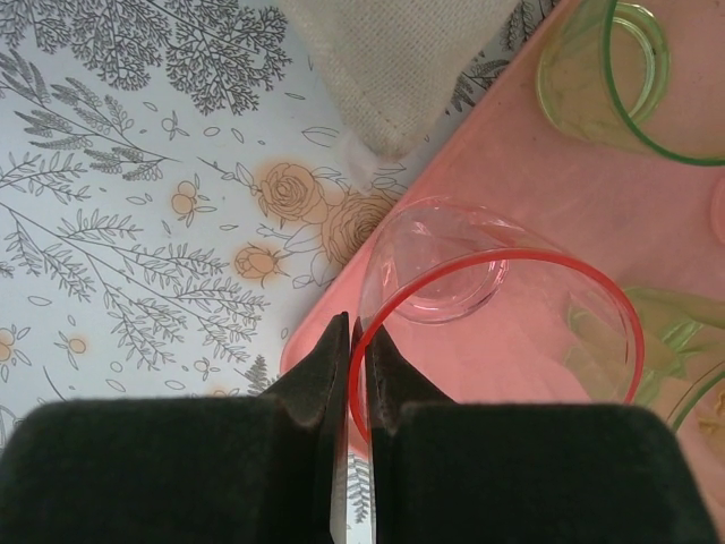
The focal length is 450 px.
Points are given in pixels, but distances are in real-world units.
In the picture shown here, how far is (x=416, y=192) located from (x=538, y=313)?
0.092 meters

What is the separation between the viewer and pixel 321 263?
22.2cm

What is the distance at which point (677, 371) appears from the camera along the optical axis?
144 millimetres

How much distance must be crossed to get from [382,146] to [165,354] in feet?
0.545

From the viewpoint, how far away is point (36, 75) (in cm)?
19.9

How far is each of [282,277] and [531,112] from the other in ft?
0.461

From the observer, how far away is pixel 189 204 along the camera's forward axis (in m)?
0.214

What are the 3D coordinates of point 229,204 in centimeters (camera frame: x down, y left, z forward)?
(-3.2, 6.5, 21.5)

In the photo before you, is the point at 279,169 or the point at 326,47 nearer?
the point at 326,47

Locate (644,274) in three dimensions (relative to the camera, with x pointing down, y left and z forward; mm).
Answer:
(2, -139, 221)

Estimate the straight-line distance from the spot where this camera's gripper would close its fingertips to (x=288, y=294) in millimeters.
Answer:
86

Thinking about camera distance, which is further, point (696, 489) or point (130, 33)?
point (130, 33)

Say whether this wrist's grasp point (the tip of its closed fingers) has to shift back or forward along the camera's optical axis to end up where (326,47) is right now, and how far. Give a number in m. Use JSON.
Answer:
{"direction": "back", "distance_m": 0.019}

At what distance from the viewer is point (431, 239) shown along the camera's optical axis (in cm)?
20.6

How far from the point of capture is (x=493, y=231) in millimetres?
209

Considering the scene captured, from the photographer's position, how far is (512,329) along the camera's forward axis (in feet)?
0.771

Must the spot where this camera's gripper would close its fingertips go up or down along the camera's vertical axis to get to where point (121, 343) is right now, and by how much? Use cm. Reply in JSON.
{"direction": "down", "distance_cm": 2.0}

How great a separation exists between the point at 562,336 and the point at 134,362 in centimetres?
22.9

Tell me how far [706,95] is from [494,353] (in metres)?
0.155

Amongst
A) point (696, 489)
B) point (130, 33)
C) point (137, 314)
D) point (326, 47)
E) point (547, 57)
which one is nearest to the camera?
point (696, 489)

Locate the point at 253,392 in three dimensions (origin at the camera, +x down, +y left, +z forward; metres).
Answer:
(0.066, 0.060, 0.241)

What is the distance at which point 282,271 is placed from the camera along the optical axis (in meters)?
0.223

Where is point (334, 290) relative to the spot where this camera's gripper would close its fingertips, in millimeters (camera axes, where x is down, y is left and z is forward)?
(-9, 13, 69)

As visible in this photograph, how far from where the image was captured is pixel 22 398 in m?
0.242

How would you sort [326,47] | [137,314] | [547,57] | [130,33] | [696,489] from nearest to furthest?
[696,489] → [326,47] → [547,57] → [130,33] → [137,314]

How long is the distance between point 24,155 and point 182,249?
84 mm
